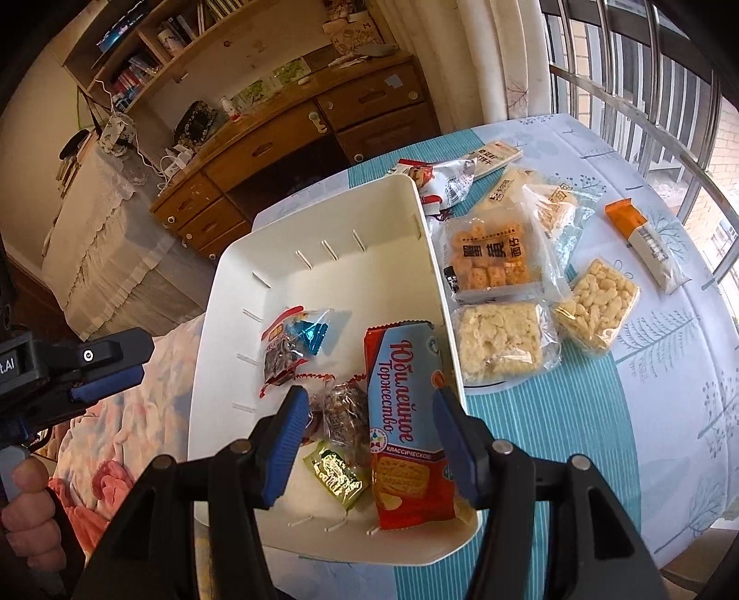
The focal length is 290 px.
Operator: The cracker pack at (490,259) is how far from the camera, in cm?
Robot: 22.4 centimeters.
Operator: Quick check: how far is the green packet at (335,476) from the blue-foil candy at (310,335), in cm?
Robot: 14.2 centimeters.
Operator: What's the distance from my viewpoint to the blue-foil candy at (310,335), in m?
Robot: 0.286 meters.
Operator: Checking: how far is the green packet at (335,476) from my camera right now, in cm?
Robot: 21.8 centimeters.
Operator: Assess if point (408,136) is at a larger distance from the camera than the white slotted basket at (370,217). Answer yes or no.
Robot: Yes.
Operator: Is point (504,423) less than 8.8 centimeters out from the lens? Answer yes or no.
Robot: No.
